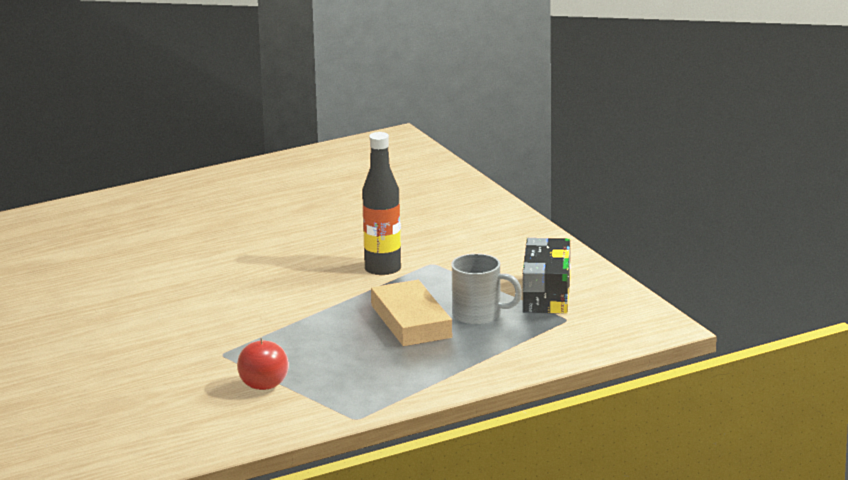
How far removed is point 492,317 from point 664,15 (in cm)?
337.7

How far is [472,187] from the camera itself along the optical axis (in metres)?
4.599

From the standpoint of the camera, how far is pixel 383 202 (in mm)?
4229

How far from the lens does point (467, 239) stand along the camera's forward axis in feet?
14.442

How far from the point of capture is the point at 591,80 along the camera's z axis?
695.2 centimetres

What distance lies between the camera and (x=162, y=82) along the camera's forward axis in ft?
22.975

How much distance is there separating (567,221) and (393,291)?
202.3cm

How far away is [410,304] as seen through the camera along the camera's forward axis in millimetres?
4106

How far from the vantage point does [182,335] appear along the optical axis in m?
4.098

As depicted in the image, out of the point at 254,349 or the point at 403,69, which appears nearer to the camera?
the point at 254,349

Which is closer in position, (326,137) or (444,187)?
(444,187)

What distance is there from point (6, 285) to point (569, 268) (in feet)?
2.975

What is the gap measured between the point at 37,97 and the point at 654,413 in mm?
3605

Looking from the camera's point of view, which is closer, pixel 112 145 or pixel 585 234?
pixel 585 234

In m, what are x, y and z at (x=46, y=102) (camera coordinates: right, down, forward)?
(-0.980, -0.357, 6.888)

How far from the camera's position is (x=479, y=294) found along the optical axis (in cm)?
409.2

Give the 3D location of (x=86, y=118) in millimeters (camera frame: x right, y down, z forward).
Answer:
(-863, -310, 6780)

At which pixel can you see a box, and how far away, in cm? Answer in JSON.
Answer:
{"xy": [546, 275], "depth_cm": 411.4}
